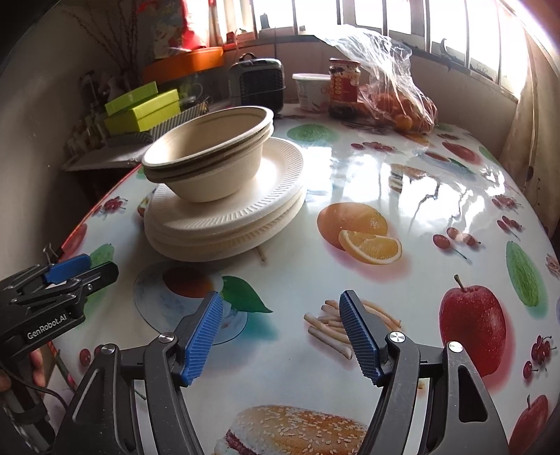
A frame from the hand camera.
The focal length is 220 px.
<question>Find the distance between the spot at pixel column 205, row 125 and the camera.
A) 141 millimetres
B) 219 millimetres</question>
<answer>B) 219 millimetres</answer>
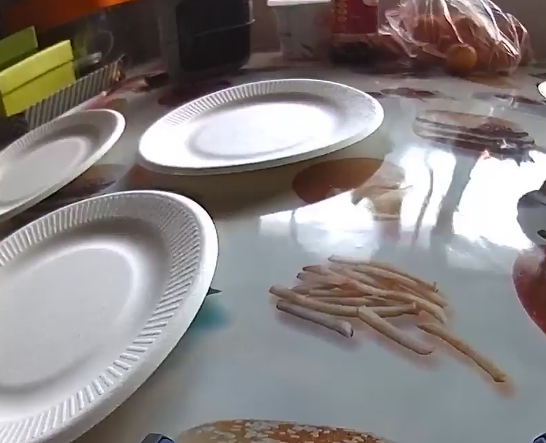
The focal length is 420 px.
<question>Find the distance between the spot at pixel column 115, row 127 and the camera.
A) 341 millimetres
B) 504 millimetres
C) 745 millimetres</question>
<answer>A) 341 millimetres</answer>
